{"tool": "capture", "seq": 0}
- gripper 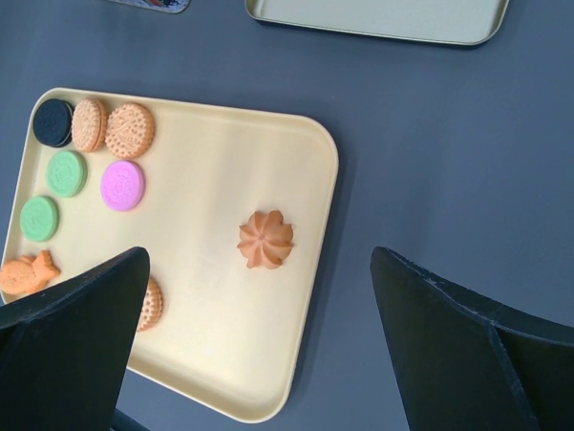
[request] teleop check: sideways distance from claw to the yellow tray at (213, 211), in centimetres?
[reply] 3.9 left
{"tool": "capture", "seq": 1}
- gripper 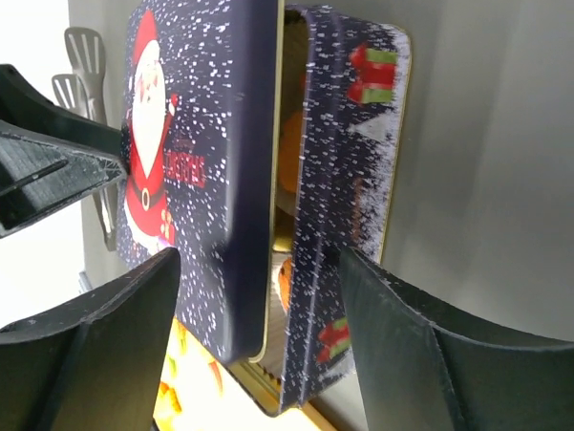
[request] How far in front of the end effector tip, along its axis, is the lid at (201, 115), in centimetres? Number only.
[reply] 4.5
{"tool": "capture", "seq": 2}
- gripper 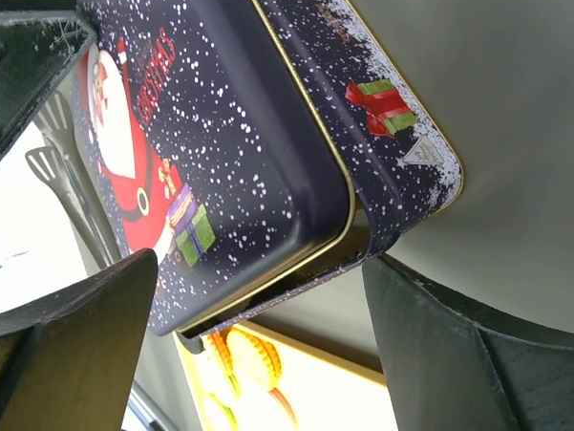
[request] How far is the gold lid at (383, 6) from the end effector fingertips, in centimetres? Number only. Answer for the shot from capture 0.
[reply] 20.9
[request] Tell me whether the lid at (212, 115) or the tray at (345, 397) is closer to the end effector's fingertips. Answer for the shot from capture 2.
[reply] lid
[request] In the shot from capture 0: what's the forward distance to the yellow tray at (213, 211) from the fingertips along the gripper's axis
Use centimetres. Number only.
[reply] 10.5
